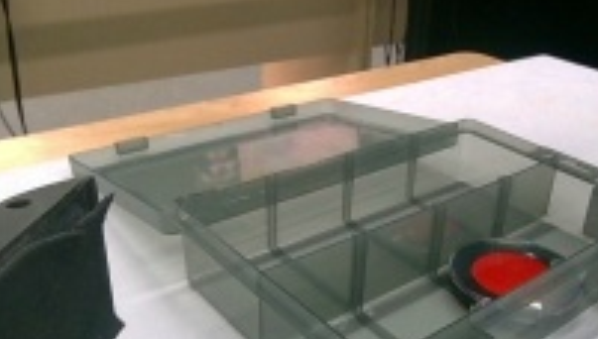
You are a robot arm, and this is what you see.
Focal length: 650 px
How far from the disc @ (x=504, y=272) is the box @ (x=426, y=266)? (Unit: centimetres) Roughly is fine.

About 4 cm, straight-line.

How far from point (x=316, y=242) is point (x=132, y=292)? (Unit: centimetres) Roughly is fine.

About 9 cm, straight-line.

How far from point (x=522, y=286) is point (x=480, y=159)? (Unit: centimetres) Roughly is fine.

About 16 cm, straight-line.

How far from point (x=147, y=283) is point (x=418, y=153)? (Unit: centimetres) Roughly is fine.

About 17 cm, straight-line.

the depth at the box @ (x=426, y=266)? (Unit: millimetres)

303 mm, roughly.

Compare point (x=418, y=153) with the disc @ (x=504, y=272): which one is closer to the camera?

Should be the disc @ (x=504, y=272).

